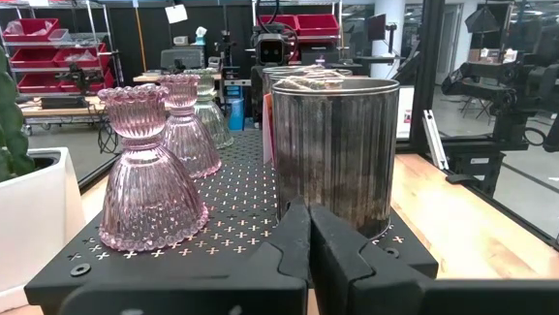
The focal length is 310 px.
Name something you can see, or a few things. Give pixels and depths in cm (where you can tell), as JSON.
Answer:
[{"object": "pink glass cup", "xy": [152, 172]}, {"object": "silver holder", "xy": [336, 153], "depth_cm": 16.5}]

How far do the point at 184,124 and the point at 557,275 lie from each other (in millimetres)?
441

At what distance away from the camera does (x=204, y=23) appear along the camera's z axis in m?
3.67

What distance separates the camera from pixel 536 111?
72.8 centimetres

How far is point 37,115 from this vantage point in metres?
3.17

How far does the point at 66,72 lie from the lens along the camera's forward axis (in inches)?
139.52

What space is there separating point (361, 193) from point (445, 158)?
2.002 feet

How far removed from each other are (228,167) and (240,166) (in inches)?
0.50

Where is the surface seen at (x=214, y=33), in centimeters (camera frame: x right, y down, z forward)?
(-76.1, -145.0, 369.8)

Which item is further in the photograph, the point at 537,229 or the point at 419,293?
the point at 537,229

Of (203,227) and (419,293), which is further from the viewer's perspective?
(203,227)

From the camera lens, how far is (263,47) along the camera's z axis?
1.913 feet

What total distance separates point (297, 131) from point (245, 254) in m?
0.08

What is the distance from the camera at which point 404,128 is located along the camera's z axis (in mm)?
805

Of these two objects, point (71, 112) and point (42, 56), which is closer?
point (71, 112)

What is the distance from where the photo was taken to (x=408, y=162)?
0.72 metres

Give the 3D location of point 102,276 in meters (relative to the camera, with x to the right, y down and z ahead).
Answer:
(-0.094, 0.063, 0.164)

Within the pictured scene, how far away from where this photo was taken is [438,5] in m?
0.67
